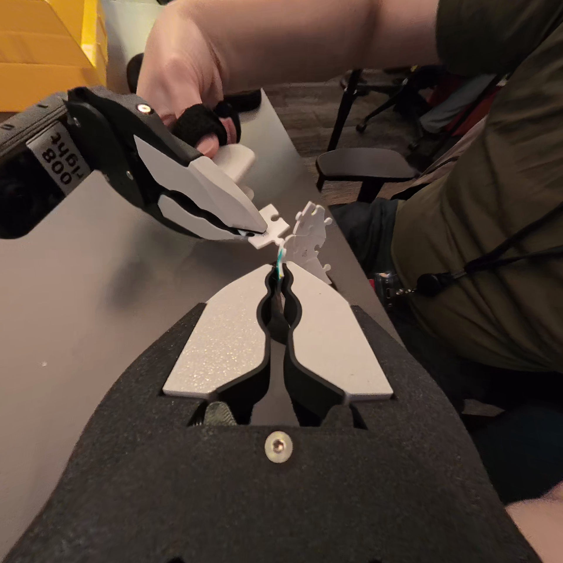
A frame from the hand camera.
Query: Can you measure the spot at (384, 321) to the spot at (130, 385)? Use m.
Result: 0.228
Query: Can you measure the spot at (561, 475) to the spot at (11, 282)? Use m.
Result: 0.643
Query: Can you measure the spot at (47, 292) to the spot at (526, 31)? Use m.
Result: 0.505
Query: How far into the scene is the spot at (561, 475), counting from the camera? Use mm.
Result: 303
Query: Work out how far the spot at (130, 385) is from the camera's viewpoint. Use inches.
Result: 2.5
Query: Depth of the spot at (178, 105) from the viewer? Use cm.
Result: 16.6
